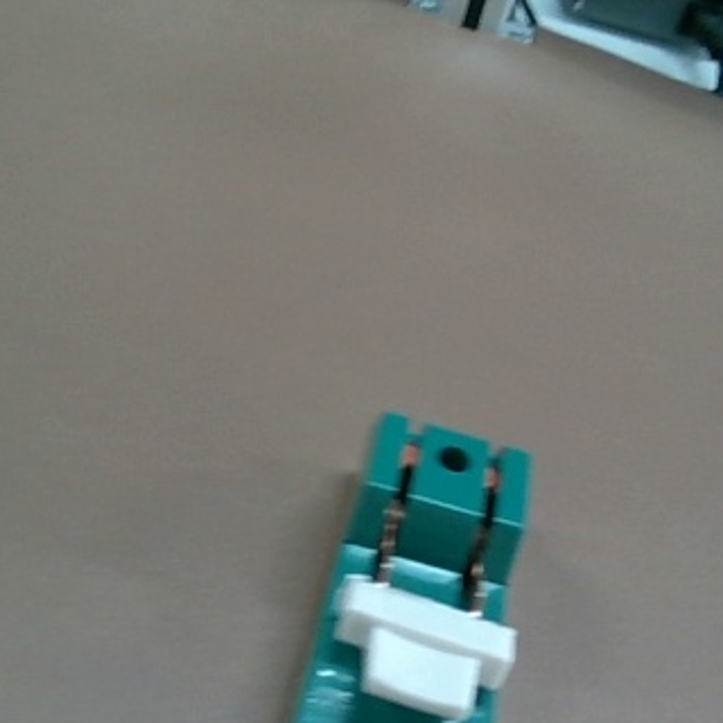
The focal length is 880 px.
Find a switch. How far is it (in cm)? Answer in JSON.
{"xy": [403, 669], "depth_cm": 17.6}
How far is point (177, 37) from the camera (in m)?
0.434
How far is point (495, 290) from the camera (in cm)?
35.0
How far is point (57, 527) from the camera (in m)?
0.231
